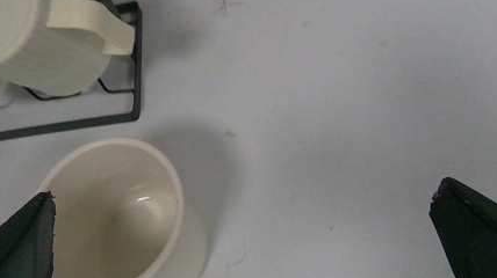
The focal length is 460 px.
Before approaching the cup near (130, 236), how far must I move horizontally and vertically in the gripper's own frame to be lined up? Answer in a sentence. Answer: To line the gripper up with the cup near (130, 236) in its own frame, it should move 4.9 cm left and 19.2 cm down.
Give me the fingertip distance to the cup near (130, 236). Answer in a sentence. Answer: Right now, the cup near (130, 236) is 25.7 cm from the gripper tips.
